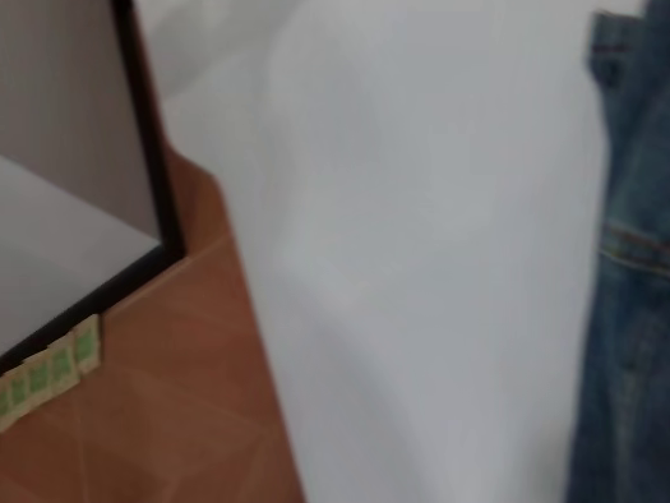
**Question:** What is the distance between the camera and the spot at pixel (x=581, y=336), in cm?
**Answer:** 26.7cm

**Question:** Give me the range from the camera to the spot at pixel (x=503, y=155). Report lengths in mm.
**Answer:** 310mm

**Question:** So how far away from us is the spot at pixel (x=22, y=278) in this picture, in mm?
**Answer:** 1302mm

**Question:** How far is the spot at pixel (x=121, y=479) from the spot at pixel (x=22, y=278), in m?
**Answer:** 0.371m

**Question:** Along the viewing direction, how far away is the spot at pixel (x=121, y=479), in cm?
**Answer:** 124.2cm

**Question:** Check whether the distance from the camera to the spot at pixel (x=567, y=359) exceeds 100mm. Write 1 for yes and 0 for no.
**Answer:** 1

